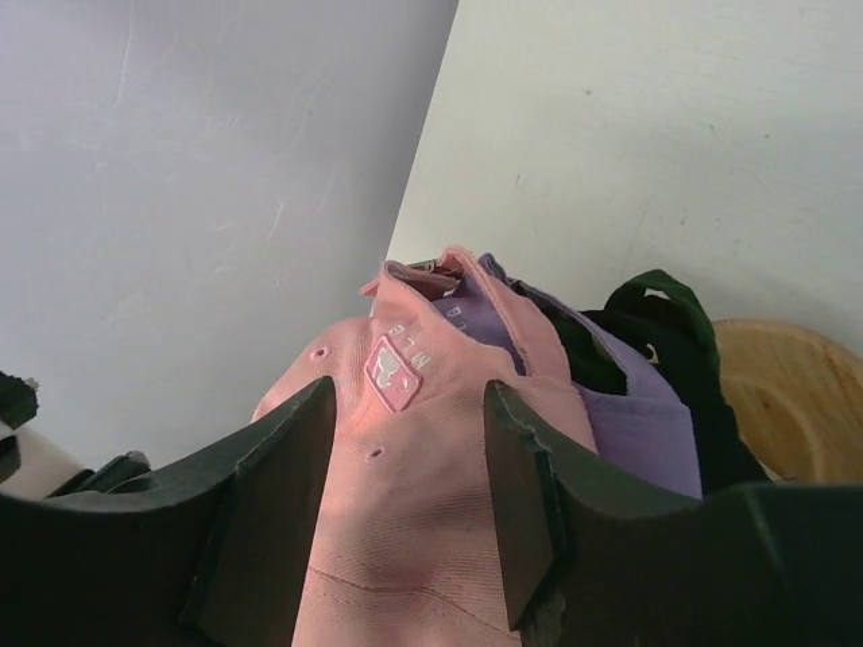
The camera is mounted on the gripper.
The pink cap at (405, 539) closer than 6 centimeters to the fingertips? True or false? True
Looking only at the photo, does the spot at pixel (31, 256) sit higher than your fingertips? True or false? True
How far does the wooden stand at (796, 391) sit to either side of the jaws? 19.3 centimeters to the right
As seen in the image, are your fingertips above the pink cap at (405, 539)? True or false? True
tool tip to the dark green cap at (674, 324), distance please 10.2 centimeters
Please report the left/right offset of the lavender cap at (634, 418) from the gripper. 6.8 centimeters to the right
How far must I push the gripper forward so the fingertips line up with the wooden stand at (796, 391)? 6.5 centimeters
